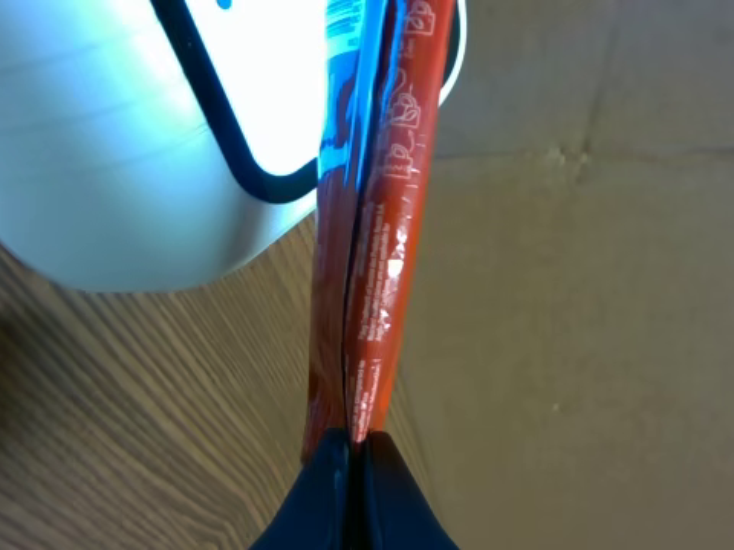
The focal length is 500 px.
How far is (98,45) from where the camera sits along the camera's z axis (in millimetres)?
79

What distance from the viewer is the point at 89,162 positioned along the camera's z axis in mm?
90

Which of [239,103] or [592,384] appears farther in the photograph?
[592,384]

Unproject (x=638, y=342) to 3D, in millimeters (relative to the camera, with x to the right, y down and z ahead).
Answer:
(151, 38, 276)

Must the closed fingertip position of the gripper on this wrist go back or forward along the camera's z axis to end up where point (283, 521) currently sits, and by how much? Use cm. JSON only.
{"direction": "back", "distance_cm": 3.5}

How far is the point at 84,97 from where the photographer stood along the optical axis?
8.2 centimetres

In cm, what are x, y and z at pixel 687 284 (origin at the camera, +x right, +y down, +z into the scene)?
(15.6, 0.5, 24.1)

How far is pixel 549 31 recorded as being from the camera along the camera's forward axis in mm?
193

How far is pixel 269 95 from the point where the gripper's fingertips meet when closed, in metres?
0.076

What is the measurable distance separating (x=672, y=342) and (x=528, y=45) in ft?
0.580

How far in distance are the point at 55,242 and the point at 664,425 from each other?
0.341 meters

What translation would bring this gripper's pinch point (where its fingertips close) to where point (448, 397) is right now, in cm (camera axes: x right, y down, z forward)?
(6.4, 6.0, 28.6)

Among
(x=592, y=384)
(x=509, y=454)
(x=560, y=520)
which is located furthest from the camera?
(x=560, y=520)

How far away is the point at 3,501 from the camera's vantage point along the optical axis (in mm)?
127

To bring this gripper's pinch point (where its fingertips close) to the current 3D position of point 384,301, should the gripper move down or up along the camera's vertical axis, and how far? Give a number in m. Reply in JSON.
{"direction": "up", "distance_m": 0.030}

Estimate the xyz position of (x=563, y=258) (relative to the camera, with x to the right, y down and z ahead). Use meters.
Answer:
(0.103, -0.008, 0.260)

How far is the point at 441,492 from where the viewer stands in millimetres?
490

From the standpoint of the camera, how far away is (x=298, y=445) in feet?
0.814

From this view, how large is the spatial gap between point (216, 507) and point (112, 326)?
0.094 meters

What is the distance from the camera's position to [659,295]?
251mm

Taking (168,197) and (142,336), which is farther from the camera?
(142,336)

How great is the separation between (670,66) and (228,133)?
0.568ft

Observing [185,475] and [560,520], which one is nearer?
[185,475]

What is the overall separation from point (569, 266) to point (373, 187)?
20.5cm

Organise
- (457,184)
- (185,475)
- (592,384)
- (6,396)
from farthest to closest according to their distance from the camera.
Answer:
(592,384)
(457,184)
(185,475)
(6,396)

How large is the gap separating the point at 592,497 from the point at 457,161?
0.307 metres

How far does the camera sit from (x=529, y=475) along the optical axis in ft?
1.345
